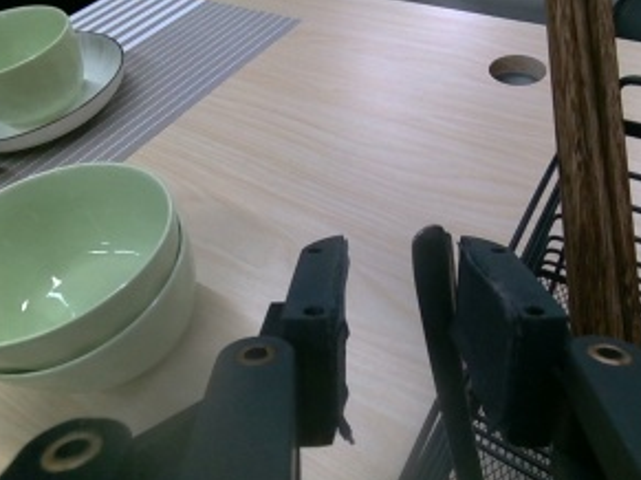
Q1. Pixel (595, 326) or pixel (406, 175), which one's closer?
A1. pixel (595, 326)

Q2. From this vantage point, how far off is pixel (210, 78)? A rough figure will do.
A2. 48 cm

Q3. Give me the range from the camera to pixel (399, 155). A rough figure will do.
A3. 37 cm

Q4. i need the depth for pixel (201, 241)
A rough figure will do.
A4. 34 cm

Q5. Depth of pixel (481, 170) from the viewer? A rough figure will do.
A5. 34 cm

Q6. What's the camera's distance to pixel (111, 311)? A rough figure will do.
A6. 21 cm

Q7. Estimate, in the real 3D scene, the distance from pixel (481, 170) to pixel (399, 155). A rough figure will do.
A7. 6 cm

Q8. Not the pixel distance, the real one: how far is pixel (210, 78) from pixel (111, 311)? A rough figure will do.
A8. 33 cm

